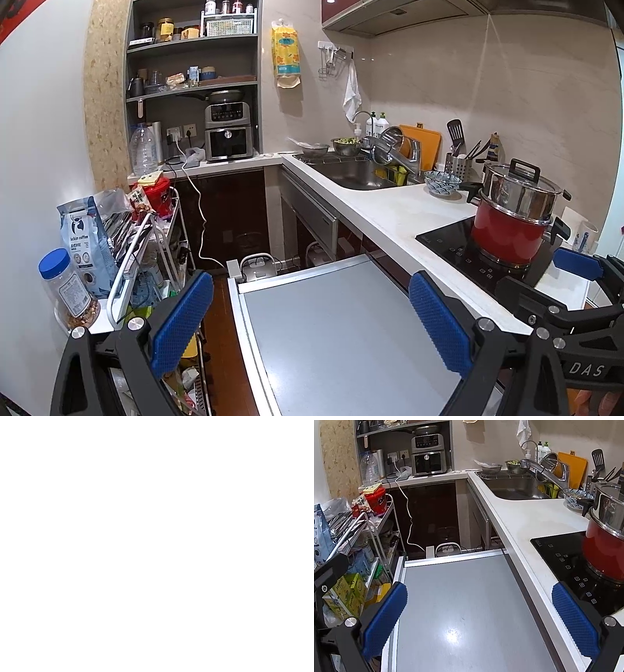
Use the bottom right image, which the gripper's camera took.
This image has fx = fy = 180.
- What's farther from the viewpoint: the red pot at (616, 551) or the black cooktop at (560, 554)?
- My answer is the black cooktop.
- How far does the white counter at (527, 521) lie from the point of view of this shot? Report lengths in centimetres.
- Maybe 57.5 cm.
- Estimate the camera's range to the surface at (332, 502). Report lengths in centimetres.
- 63.1 cm, roughly.
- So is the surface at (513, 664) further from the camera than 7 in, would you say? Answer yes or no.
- yes
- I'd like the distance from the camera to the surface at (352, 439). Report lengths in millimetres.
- About 947 mm from the camera.
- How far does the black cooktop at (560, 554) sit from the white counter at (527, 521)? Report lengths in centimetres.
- 20.0 cm or so.
